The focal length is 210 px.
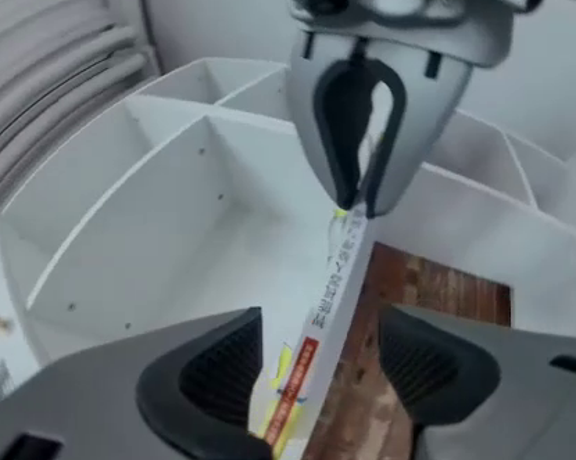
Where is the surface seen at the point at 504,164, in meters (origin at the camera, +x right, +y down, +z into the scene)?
(0.457, -0.134, 0.289)

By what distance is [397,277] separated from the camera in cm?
48.6

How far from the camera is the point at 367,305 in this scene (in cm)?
45.7

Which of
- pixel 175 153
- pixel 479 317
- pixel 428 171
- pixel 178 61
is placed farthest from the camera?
pixel 178 61

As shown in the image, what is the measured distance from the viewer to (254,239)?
0.49 meters

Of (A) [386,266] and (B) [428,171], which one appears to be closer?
(B) [428,171]

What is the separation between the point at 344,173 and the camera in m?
0.12

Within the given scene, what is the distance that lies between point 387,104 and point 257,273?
0.50 meters

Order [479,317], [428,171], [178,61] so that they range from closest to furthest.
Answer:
1. [428,171]
2. [479,317]
3. [178,61]

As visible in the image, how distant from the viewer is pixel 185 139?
0.33 meters

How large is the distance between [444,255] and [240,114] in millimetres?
500

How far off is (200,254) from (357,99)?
454 millimetres

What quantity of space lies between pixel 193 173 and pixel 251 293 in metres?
0.26

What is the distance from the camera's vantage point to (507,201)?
209mm

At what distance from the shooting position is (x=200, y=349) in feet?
0.18

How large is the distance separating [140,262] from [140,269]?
14 mm

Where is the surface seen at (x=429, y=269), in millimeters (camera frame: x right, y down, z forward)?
(381, 117, 490)

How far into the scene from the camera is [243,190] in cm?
49.0

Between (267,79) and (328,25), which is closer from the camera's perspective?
(328,25)

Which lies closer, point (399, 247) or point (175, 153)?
point (175, 153)

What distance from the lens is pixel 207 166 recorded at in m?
0.41

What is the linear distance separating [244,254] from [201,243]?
10.6cm

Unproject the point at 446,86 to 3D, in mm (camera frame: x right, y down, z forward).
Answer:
(62, -58, 58)
